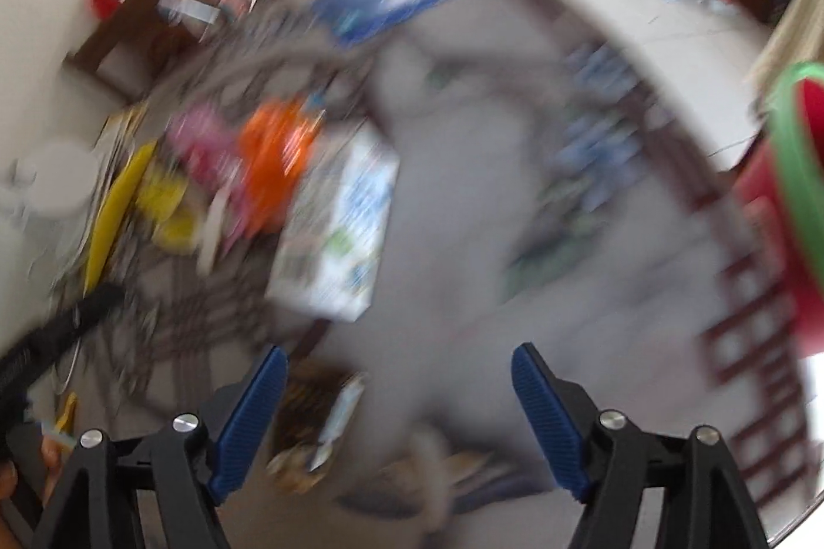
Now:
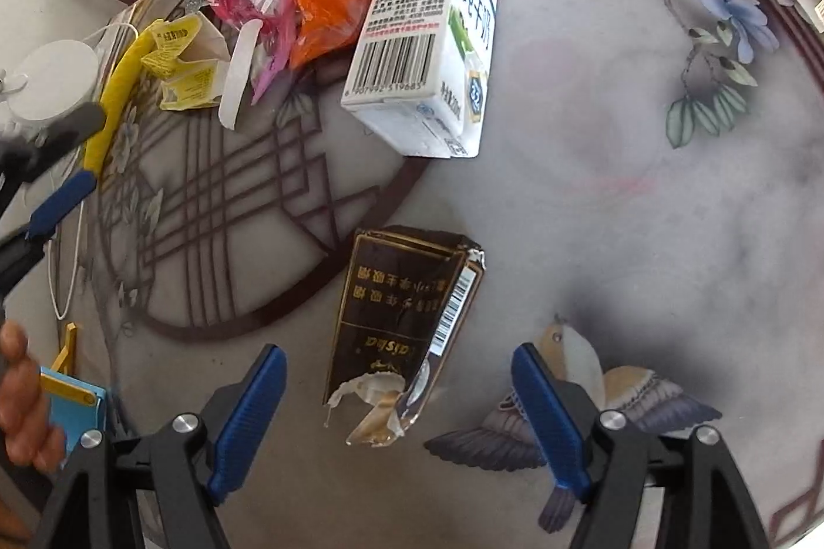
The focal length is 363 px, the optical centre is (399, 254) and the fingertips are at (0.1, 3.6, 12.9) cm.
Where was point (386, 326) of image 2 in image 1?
[302, 421]
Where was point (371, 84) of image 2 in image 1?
[288, 274]
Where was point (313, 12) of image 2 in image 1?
[261, 196]
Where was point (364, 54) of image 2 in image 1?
[285, 253]
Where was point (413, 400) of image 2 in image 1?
[315, 467]
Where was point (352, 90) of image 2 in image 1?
[278, 275]
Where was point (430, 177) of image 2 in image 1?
[333, 329]
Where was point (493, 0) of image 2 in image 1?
[389, 184]
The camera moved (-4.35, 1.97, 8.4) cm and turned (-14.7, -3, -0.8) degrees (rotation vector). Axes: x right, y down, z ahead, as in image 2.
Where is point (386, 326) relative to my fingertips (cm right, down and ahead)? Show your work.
In image 1: (302, 421)
Lens distortion: too large to triangulate
Depth ≈ 13.7 cm
Right of the camera = (x − centre x) × depth ÷ focal length = (386 − 399) × 13.7 ÷ 363 = -0.5 cm
Down from the camera = (y − centre y) × depth ÷ focal length = (326 − 254) × 13.7 ÷ 363 = 2.7 cm
From the fingertips = (right, down, depth) − fingertips = (-0.5, 2.7, 13.7) − (0.1, 3.6, 12.9) = (-0.6, -0.9, 0.8) cm
Between the fingers? maybe
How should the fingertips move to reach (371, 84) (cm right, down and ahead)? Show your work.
In image 1: (288, 274)
Lens distortion: too large to triangulate
Depth ≈ 11.3 cm
Right of the camera ≈ -1.0 cm
Down from the camera ≈ -5.8 cm
From the fingertips = (right, down, depth) − fingertips = (-1.0, -5.8, 11.3) − (0.1, 3.6, 12.9) = (-1.1, -9.4, -1.6) cm
Between the fingers? no
